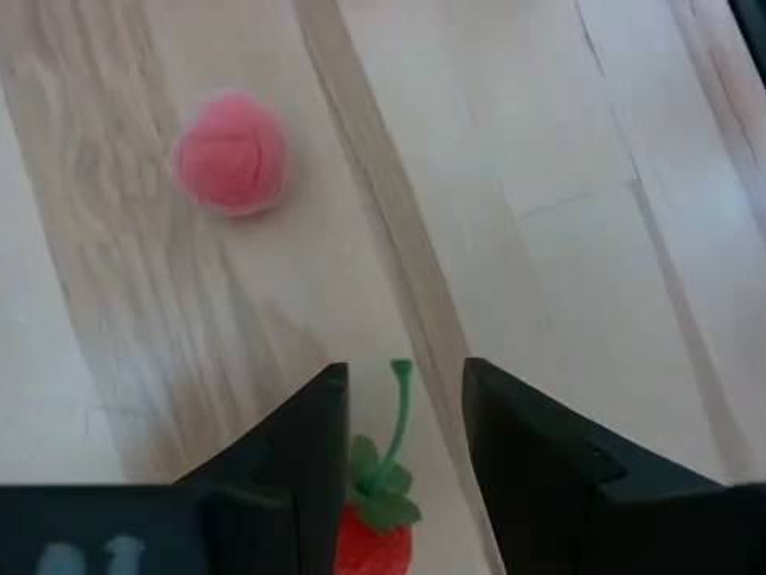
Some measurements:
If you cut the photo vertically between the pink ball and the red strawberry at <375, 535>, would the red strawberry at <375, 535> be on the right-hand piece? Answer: yes
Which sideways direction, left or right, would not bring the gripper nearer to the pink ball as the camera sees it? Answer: right
